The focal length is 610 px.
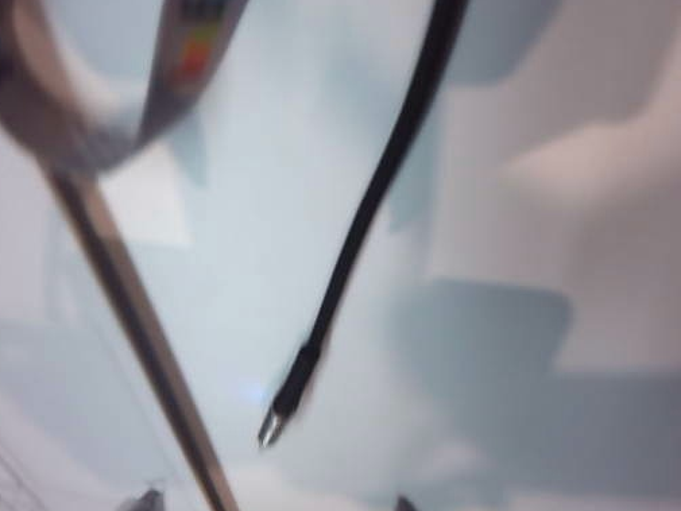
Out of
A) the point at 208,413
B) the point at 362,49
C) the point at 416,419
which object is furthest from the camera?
the point at 208,413

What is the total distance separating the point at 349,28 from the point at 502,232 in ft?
0.165

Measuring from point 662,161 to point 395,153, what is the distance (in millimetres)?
46

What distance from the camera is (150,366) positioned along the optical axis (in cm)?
18.3

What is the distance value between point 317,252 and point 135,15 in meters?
0.060

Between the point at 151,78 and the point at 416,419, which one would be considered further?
the point at 416,419

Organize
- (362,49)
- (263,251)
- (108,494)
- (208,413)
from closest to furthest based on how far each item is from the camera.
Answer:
(362,49) → (263,251) → (208,413) → (108,494)

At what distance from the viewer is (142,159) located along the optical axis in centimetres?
13.0

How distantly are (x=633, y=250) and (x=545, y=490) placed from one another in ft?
0.317

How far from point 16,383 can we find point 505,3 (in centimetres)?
18.2

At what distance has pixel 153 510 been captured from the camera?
88mm

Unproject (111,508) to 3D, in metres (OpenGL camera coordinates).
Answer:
(-0.095, -0.105, -0.254)

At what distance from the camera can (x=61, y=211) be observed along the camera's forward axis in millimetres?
137

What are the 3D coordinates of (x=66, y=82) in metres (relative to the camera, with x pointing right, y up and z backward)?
(-0.053, 0.034, -0.120)

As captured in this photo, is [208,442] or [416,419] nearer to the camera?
[416,419]

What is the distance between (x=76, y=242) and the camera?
0.467 feet

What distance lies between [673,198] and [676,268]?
1.8 centimetres

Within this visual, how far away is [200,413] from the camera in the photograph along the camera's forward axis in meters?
0.195

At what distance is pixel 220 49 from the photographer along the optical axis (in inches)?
4.24

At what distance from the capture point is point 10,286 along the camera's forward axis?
16.0 centimetres

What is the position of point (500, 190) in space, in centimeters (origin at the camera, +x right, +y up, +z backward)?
(3.1, 1.2, -11.8)

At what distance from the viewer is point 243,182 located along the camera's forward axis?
0.128 m

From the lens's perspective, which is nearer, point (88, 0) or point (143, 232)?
point (88, 0)
